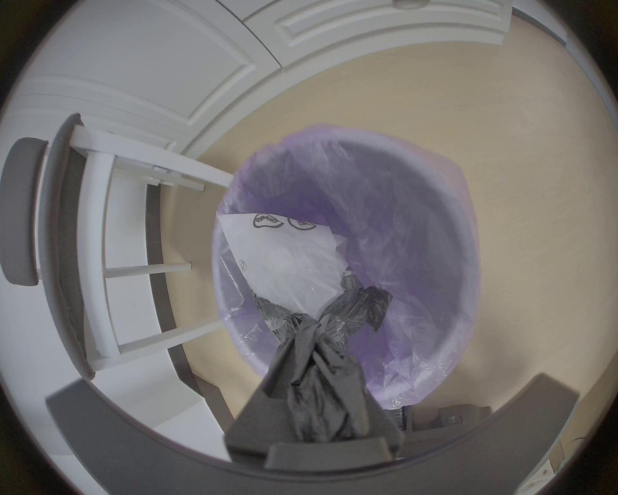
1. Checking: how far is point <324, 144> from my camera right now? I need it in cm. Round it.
11
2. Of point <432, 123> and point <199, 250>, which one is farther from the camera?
point <199, 250>
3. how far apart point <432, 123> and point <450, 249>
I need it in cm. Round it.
36
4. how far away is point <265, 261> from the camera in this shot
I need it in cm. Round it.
11
